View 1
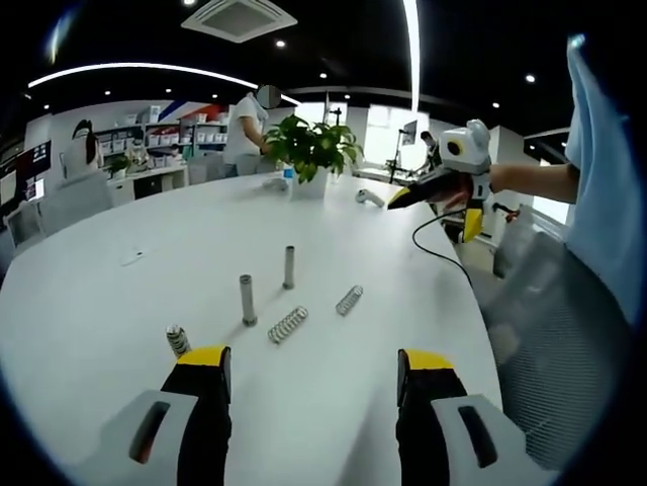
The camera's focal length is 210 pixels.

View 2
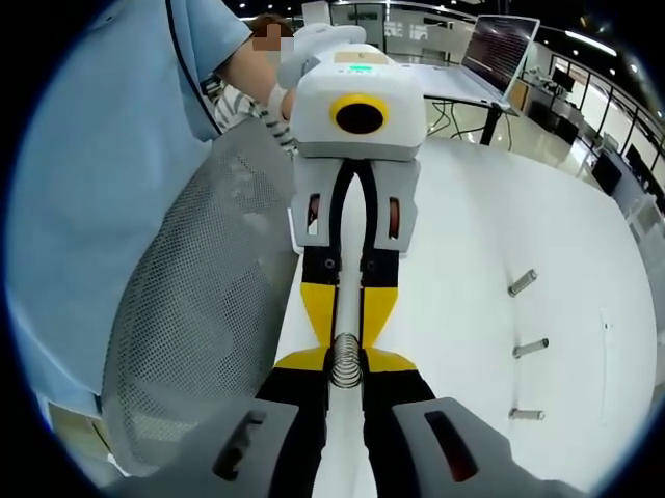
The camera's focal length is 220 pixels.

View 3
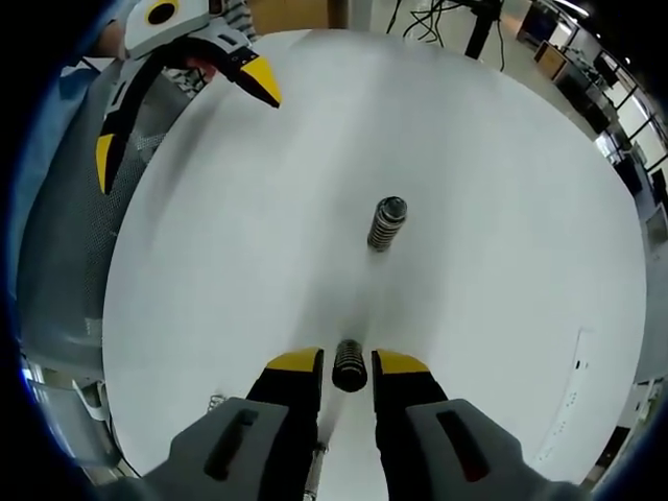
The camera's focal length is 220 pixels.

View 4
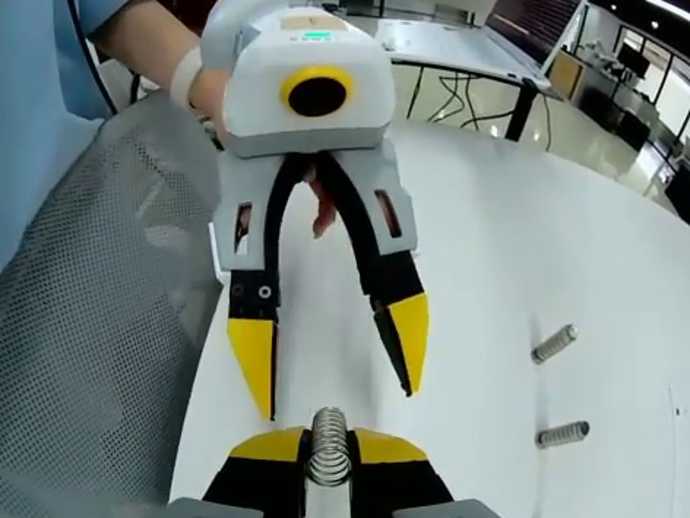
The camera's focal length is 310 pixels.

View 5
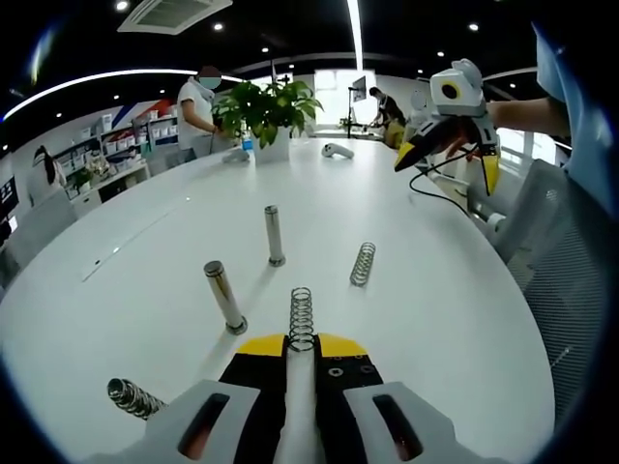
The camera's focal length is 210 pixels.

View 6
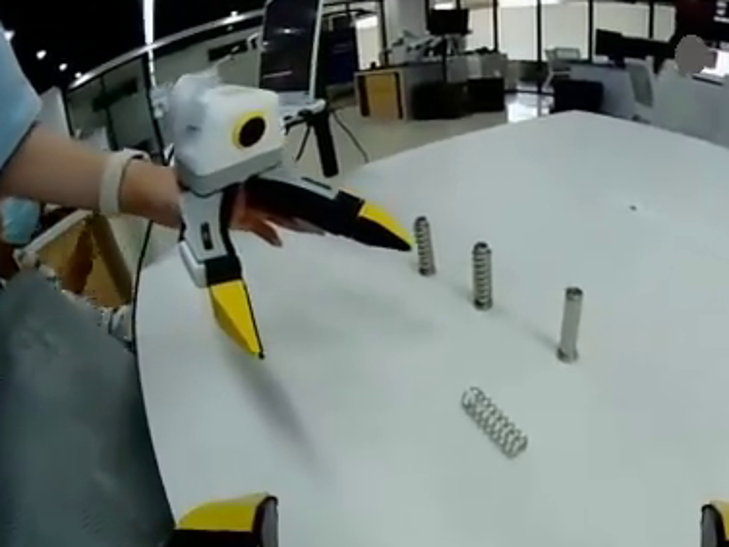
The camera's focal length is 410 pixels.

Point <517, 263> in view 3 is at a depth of 151mm.
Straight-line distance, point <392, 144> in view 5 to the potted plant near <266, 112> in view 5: 2230mm.
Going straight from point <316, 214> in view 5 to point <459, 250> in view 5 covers 208mm.
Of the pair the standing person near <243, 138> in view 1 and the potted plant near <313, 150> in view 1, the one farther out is the standing person.
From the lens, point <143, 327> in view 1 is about 171mm away.
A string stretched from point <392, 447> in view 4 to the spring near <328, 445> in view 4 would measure 29mm.
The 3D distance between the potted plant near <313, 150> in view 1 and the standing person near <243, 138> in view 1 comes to 901mm.
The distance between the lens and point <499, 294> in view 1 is 245mm.
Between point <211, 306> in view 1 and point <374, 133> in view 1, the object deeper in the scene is point <374, 133> in view 1.
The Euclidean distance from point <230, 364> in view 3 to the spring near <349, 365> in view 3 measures 100mm.
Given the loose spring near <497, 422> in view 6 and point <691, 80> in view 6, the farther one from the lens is point <691, 80> in view 6.
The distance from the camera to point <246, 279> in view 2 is 249mm.
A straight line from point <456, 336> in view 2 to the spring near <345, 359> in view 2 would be 176mm long.
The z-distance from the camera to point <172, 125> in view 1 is 3678mm.
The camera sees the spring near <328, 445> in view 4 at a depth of 102mm.
